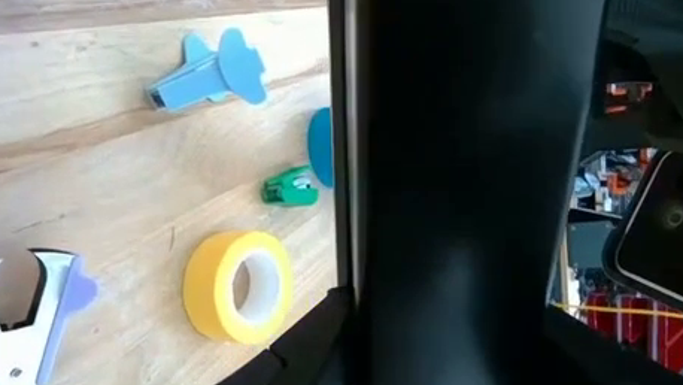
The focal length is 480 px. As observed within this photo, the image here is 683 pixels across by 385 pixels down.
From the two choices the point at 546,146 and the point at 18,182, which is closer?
the point at 546,146

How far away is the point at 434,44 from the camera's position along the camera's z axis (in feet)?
0.201

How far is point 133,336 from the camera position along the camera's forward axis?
0.230m

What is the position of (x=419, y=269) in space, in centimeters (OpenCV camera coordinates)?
(1.2, 1.2, 7.4)

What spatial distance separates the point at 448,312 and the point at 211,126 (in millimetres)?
228

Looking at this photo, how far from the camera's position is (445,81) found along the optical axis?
0.207ft

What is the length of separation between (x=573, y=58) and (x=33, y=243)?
0.678ft

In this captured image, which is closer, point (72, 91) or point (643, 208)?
point (643, 208)

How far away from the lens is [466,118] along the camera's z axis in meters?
0.065

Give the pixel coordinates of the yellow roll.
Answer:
(237, 285)

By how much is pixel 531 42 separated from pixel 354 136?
0.086 feet

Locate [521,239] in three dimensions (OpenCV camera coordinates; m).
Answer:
(0.027, 0.007, 0.072)

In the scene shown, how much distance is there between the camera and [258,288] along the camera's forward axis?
29.1 cm

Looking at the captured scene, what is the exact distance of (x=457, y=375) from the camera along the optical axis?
3.22 inches

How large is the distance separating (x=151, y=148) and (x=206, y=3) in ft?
0.303

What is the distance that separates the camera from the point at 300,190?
1.045ft

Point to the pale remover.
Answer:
(17, 355)

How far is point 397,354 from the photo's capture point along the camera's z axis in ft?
0.263

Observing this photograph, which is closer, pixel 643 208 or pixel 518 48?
pixel 518 48

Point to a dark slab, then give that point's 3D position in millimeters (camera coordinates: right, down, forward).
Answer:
(437,175), at (14, -2, 68)
